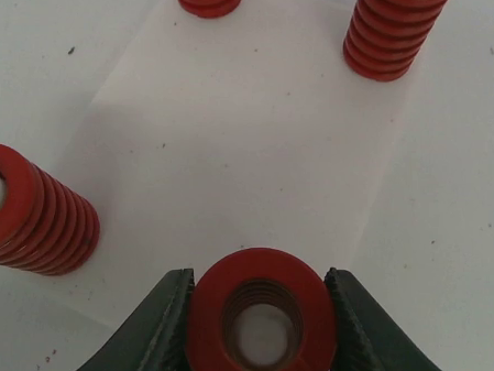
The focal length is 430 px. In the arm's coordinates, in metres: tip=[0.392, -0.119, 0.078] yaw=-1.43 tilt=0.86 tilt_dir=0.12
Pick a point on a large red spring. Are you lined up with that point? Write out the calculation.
Large red spring: pixel (43, 232)
Going straight down, the gripper lands at: (261, 299)
Error right in the image ≈ -0.060 m
Error up in the image ≈ 0.019 m
Image right, in the arm's axes = (cos(yaw), sin(yaw)) = (cos(-1.43), sin(-1.43)) = (0.140, -0.990)
Image up, in the arm's axes = (-sin(yaw), cos(yaw)) = (0.990, 0.140)
Move = error right × image right + error up × image up = -0.060 × (0.140, -0.990) + 0.019 × (0.990, 0.140) = (0.010, 0.062) m
Target = tip + move = (0.392, -0.119) + (0.010, 0.062) = (0.402, -0.057) m
Length of the move = √(0.010² + 0.062²) = 0.063 m
Lined up (within 0.02 m)? 0.063 ≥ 0.02, so no
